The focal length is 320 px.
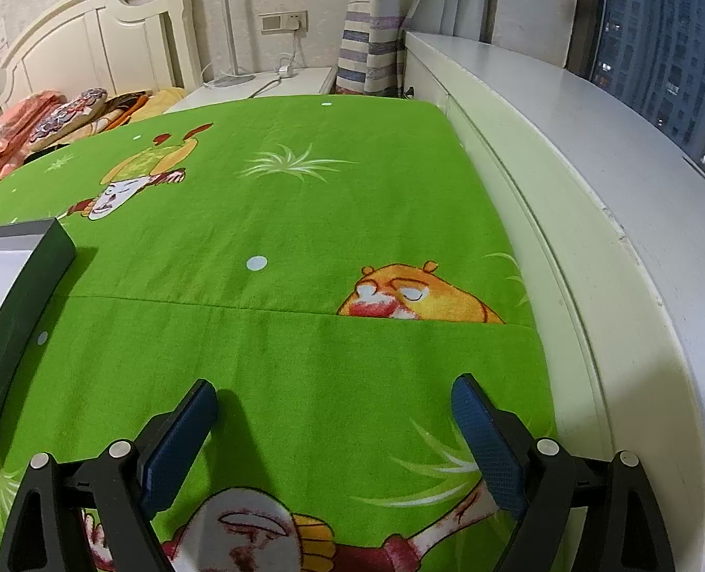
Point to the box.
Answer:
(16, 314)

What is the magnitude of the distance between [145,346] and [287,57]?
1.23 meters

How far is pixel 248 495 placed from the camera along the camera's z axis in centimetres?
8.7

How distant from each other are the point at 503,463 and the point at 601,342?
6.0cm

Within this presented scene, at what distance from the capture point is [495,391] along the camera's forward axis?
0.11 meters

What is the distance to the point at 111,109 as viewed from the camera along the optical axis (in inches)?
31.34

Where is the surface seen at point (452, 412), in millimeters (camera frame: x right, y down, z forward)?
(37, 46, 108)

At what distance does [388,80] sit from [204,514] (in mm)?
764

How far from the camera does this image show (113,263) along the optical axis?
0.15 metres

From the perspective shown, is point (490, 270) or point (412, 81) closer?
point (490, 270)

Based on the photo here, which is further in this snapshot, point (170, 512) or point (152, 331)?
point (152, 331)

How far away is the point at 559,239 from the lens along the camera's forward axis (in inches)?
4.69

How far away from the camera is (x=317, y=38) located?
90.4cm

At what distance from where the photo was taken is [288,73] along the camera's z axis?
2.906 feet

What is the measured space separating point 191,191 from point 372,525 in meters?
0.22

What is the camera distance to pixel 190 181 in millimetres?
206

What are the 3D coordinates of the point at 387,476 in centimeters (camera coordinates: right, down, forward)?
(1.3, 6.4, 9.4)
